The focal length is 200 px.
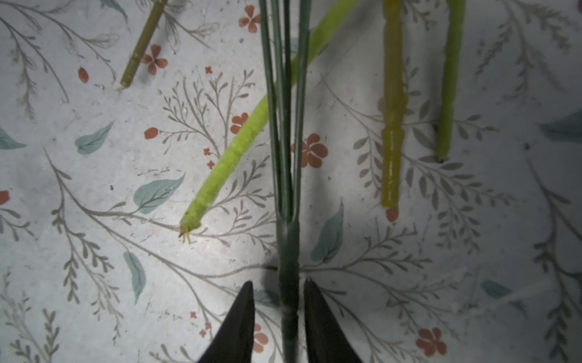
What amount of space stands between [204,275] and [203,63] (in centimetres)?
10.4

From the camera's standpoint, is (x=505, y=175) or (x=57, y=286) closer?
(x=505, y=175)

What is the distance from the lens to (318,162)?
101 millimetres

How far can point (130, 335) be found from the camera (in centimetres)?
11.4

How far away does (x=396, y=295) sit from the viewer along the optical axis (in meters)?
0.10

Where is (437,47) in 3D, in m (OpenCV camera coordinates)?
(0.073, -0.056, 0.094)

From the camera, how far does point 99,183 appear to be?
0.11m

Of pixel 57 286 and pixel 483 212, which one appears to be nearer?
pixel 483 212

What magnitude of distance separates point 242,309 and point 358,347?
70mm

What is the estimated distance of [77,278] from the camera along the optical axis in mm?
117

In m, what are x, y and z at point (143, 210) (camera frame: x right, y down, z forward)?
(-0.074, 0.017, 0.111)

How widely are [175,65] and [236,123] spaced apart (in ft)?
0.14

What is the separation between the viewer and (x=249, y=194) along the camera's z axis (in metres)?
0.10

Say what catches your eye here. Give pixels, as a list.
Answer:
- dark green stem (288,251)

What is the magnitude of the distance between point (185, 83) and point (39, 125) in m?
0.09

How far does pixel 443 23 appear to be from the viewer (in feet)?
0.31

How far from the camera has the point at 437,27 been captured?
94 mm
